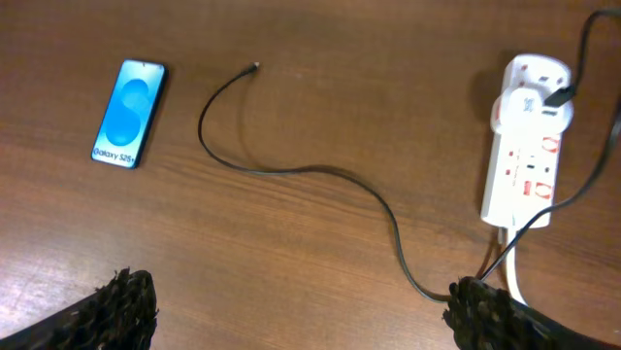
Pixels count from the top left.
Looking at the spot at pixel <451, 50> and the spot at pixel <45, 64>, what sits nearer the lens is the spot at pixel <451, 50>.
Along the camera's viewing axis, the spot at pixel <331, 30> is eighteen inches out.
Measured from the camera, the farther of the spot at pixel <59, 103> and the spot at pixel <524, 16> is the spot at pixel <59, 103>.
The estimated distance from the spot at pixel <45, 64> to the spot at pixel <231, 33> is twelve inches.
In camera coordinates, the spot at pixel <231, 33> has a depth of eighteen inches.
